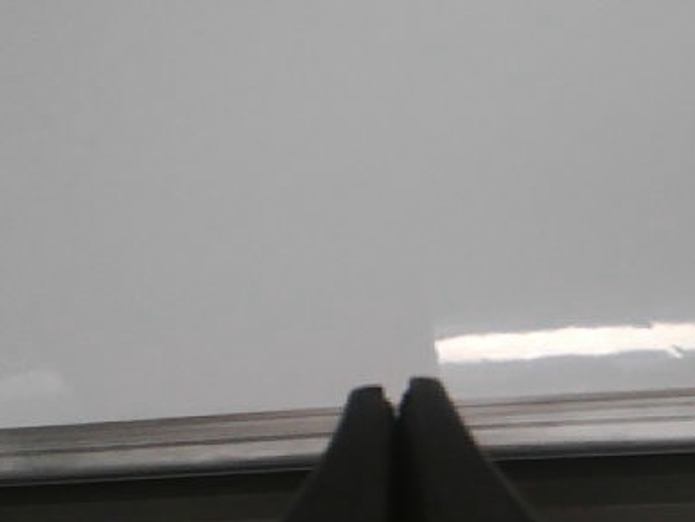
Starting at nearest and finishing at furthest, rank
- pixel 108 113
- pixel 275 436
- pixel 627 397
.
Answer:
pixel 627 397 < pixel 275 436 < pixel 108 113

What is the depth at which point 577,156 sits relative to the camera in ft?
1.05

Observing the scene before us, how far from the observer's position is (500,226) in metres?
0.33

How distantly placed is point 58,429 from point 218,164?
12.2 cm

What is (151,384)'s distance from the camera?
1.162 ft

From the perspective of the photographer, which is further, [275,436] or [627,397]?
[275,436]

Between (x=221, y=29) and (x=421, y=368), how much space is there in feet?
0.52

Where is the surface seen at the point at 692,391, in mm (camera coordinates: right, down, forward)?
(122, 46, 308)

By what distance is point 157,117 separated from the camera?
1.183ft

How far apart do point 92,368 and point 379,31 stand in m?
0.17

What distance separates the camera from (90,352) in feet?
1.19

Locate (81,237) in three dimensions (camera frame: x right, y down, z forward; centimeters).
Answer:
(-10.8, -1.0, 36.6)

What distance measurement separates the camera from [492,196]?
32.6 cm

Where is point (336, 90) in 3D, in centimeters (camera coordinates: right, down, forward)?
(-0.4, -6.7, 34.2)

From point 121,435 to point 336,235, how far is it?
11.4cm

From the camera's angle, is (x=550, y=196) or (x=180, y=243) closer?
(x=550, y=196)

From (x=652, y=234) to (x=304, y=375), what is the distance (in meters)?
0.14

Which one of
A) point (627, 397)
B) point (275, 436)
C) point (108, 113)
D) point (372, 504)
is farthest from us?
point (108, 113)

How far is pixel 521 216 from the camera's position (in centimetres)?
32.4

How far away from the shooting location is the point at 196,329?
0.35m

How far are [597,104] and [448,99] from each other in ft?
0.18

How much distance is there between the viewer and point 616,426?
0.31m
